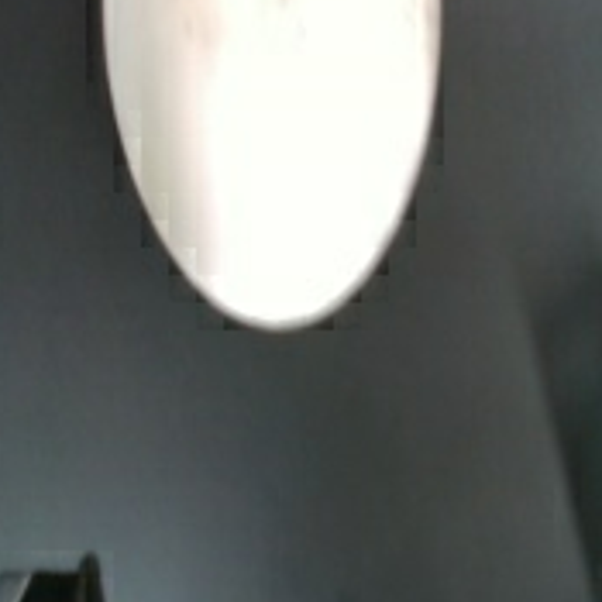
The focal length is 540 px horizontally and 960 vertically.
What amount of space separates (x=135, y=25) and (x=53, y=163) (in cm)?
6.3

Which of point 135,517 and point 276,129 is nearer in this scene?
point 276,129

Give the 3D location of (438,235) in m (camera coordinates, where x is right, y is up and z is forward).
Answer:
(0.037, 0.010, 0.144)

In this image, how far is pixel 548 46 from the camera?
138mm

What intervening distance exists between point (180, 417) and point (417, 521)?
0.228 feet

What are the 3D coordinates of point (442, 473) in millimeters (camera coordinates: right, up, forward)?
(40, -28, 155)

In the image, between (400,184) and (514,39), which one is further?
(514,39)

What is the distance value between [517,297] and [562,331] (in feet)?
0.05

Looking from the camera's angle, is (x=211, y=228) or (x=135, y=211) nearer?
(x=211, y=228)

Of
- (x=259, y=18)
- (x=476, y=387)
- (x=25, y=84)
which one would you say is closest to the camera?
(x=259, y=18)

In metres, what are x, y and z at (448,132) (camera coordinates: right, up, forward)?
(0.038, 0.024, 0.139)

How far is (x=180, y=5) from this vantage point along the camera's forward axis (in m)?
0.08

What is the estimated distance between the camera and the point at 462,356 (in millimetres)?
149

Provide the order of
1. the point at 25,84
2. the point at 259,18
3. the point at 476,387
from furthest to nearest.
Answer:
the point at 476,387 → the point at 25,84 → the point at 259,18

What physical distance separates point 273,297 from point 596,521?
0.395ft

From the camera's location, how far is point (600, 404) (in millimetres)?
154

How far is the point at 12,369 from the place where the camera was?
0.464 feet

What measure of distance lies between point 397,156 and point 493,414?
0.08 metres

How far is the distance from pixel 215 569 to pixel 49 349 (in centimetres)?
5.5

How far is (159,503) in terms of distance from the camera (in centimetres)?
15.0

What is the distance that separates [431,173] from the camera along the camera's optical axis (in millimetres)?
141

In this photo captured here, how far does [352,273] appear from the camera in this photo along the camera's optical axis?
0.10 meters

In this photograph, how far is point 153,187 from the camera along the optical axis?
91mm
